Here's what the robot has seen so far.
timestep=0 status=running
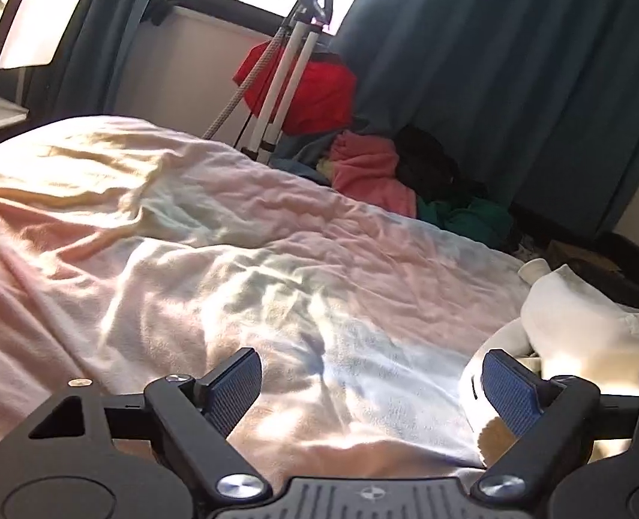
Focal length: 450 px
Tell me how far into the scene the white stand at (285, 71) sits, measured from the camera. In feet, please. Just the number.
3.9
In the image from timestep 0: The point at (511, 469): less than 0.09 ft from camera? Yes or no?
no
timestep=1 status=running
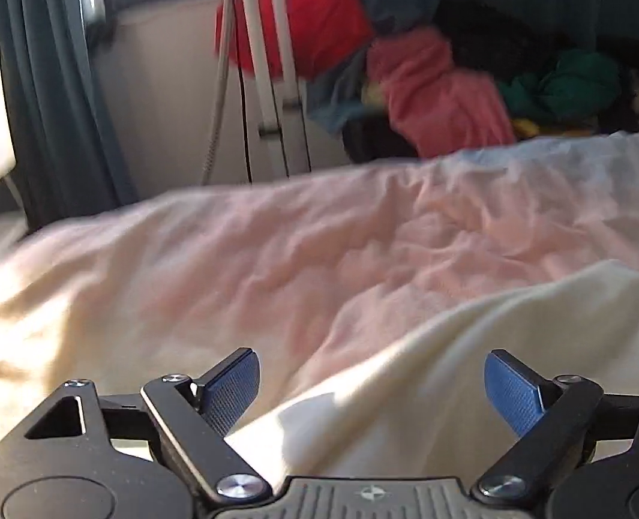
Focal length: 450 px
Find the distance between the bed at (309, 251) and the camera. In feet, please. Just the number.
1.3
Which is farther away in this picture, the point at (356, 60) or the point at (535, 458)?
point at (356, 60)
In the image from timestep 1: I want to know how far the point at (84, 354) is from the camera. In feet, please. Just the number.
1.0
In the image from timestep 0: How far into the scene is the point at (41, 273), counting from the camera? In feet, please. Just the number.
1.0
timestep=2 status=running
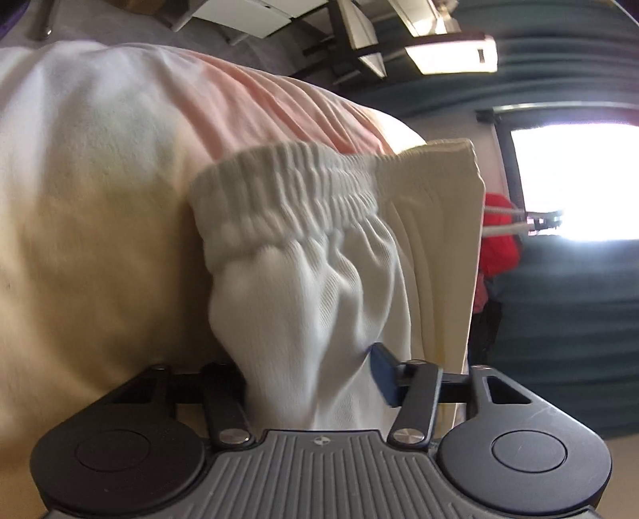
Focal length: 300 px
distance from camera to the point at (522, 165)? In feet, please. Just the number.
4.7
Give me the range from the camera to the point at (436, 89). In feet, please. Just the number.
4.5
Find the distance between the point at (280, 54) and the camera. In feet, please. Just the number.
3.8
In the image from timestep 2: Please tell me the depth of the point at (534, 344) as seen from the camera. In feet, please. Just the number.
5.2
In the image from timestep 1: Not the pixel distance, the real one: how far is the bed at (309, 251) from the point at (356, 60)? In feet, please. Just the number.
3.3
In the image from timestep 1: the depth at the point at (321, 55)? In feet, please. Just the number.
3.6
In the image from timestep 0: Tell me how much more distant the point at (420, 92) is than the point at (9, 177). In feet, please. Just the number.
4.2
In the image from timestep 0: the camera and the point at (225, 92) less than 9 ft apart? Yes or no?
yes
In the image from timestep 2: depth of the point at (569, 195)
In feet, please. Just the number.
4.3
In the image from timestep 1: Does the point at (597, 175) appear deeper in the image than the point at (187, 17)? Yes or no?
no
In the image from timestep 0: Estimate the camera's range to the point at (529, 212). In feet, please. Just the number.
6.3
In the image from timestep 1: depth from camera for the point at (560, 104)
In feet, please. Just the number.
3.1
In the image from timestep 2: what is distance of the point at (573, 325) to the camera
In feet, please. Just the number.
4.6
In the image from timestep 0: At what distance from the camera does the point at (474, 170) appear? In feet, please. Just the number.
6.1
